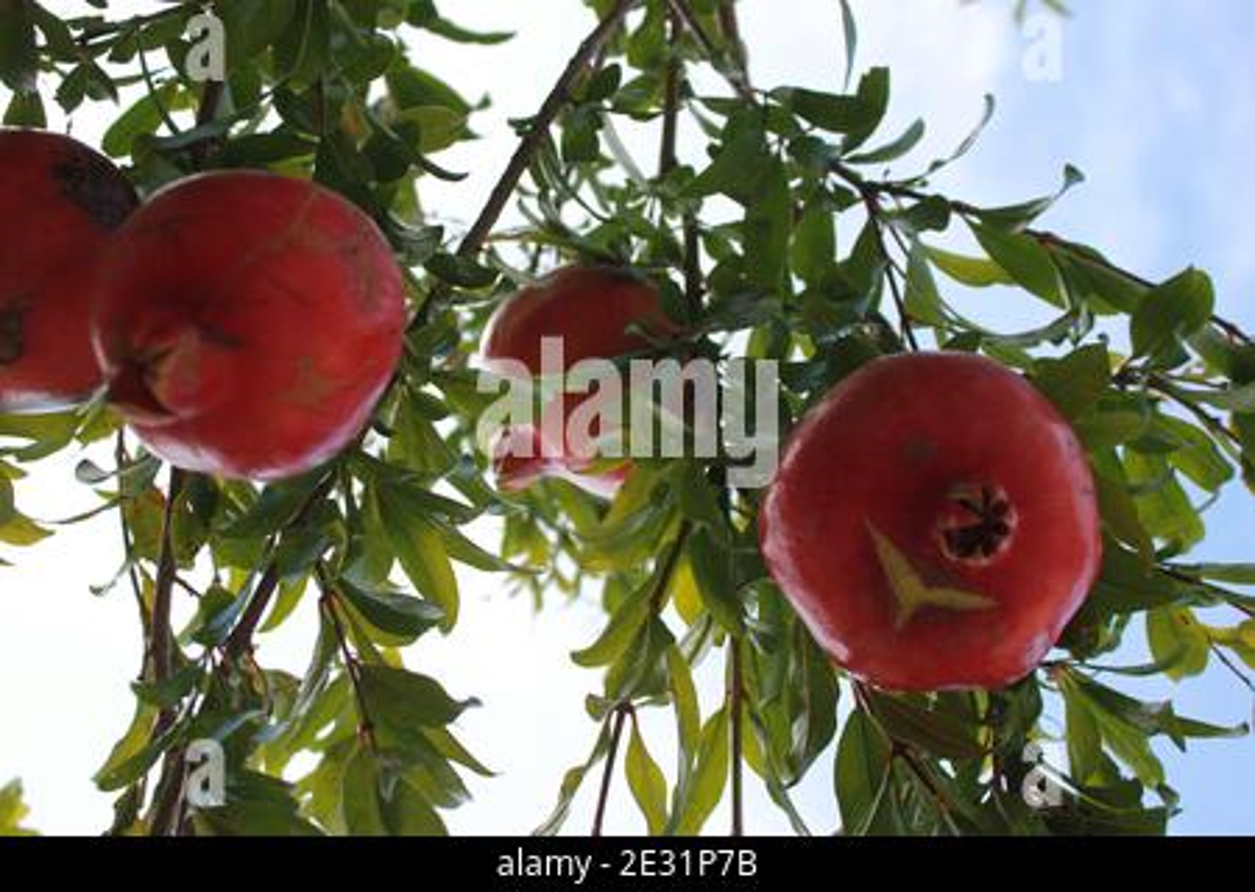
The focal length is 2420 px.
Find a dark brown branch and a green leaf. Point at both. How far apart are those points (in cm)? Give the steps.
Dark brown branch: at (165, 597), depth ≈ 74.7 cm
Green leaf: at (419, 550), depth ≈ 75.1 cm
Difference across the image ≈ 7.9 cm
Depth difference = 75.1 - 74.7 = 0.4 cm
Distance = √(difference across the image² + depth difference²) = √(7.9² + 0.4²) = 7.9 cm
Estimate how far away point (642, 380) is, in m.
0.694
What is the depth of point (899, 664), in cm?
61.5
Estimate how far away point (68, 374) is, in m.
0.650
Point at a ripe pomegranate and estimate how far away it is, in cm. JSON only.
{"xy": [932, 525], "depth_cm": 60.8}
